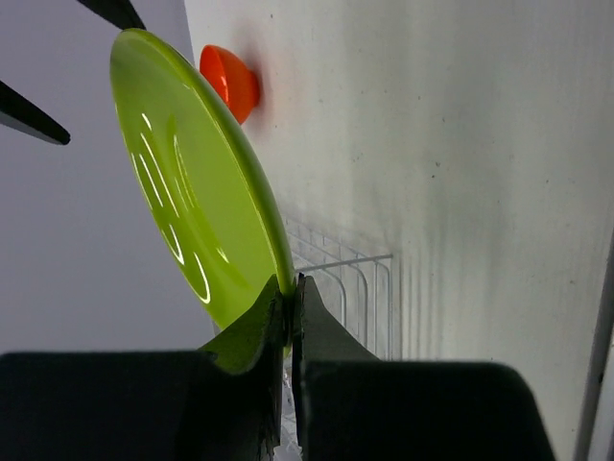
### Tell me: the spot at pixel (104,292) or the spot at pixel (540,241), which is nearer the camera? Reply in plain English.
the spot at pixel (540,241)

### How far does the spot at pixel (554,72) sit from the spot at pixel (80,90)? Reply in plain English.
The distance is about 71.3 centimetres.

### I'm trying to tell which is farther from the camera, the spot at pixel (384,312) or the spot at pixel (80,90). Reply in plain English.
I think the spot at pixel (80,90).

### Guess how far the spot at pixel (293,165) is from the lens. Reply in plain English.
47.0 centimetres from the camera.

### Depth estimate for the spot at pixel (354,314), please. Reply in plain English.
43.0 centimetres from the camera.

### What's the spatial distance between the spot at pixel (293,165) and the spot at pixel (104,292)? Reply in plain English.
I'd say 52.3 centimetres.

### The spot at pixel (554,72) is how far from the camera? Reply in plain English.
Looks like 19.6 centimetres.

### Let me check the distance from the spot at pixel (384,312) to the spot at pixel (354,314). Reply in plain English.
Approximately 5.7 centimetres.

